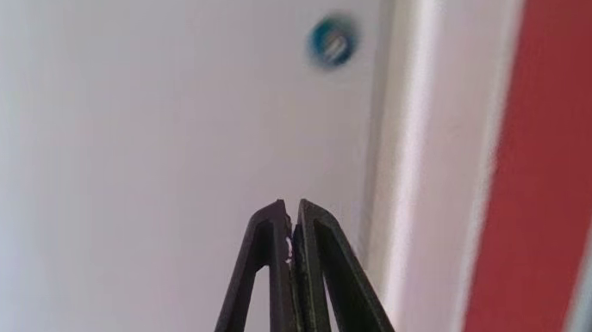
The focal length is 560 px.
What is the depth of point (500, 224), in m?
0.611
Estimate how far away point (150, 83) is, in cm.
55.9
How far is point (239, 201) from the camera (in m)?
0.623
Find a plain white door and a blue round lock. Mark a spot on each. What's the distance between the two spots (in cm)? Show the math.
Plain white door: pixel (103, 140), depth ≈ 57.1 cm
Blue round lock: pixel (331, 39), depth ≈ 57.7 cm
Gap in the image plane ≈ 25.6 cm
Depth gap = 57.7 − 57.1 = 0.6 cm
Straight-line distance = √(gap in the image plane² + depth gap²) = √(25.6² + 0.6²) = 25.6 cm
